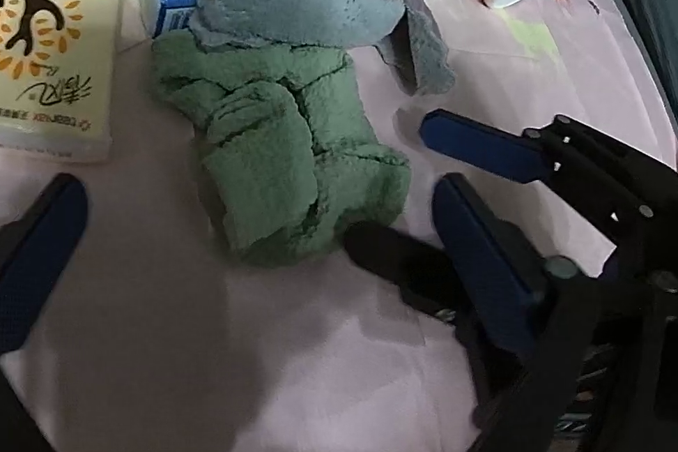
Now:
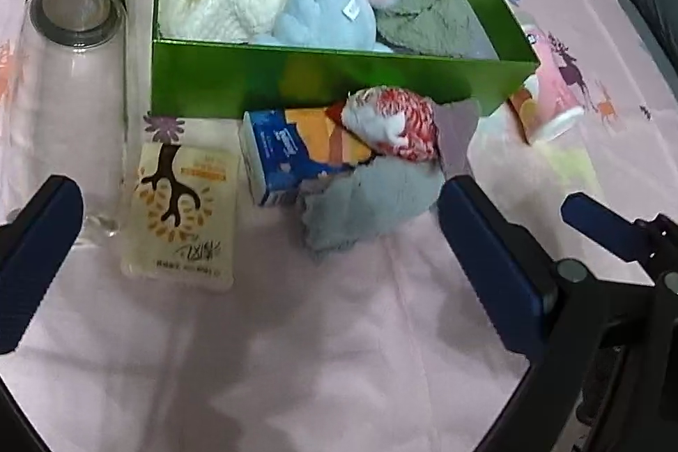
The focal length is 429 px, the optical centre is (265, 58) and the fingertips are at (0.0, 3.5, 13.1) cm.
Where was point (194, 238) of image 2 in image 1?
[52, 72]
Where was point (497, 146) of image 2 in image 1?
out of view
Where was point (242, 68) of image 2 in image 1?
out of view
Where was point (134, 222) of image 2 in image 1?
out of view
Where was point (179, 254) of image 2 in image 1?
[28, 96]
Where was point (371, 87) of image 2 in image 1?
out of view
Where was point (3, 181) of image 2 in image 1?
out of view
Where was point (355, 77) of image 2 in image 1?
out of view
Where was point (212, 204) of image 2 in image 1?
[80, 22]
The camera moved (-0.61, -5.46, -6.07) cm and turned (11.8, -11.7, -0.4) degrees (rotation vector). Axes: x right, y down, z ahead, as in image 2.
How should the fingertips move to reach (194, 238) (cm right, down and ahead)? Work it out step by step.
Match in image 1: (52, 72)
Lens distortion: too large to triangulate
Estimated depth ≈ 18.4 cm
Right of the camera ≈ -3.3 cm
Down from the camera ≈ 8.3 cm
From the fingertips = (right, down, depth) - fingertips = (-3.3, 8.3, 18.4) - (0.0, 3.5, 13.1) = (-3.3, 4.8, 5.3) cm
Between the fingers? no
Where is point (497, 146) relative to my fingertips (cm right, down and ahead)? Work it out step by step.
Match in image 1: out of view, so can't triangulate
Estimated depth ≈ 29.7 cm
Right of the camera ≈ 18.2 cm
Down from the camera ≈ 6.9 cm
From the fingertips = (right, down, depth) - fingertips = (18.2, 6.9, 29.7) - (0.0, 3.5, 13.1) = (18.2, 3.4, 16.6) cm
Between the fingers? no
